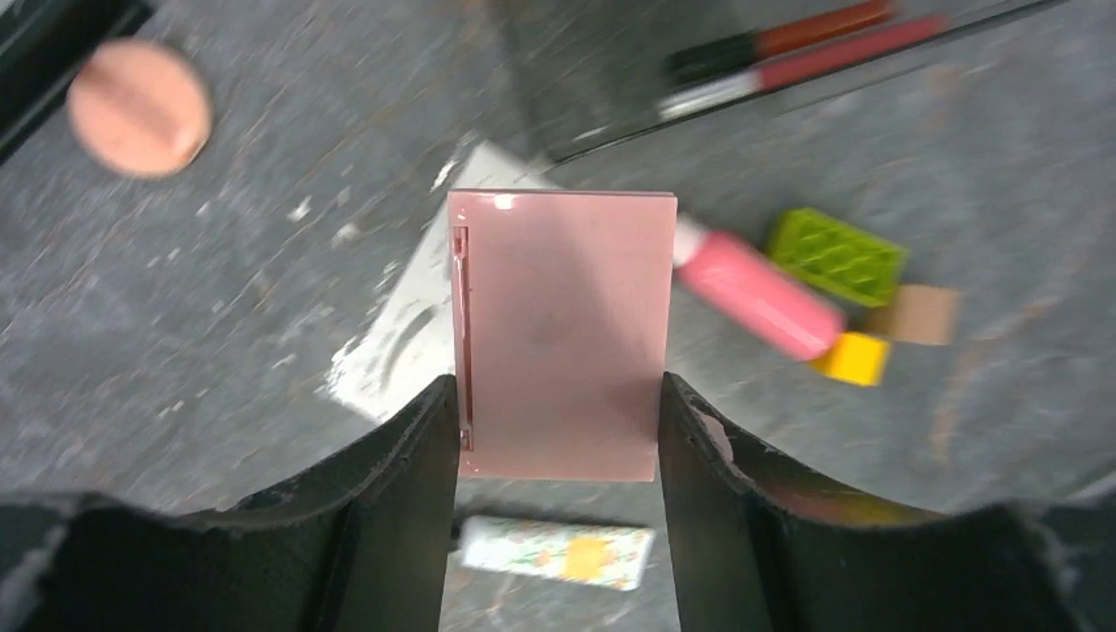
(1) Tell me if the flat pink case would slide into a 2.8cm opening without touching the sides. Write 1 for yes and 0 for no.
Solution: 0
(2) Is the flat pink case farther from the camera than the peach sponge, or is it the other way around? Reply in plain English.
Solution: My answer is the peach sponge.
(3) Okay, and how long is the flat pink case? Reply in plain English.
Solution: 7.1cm.
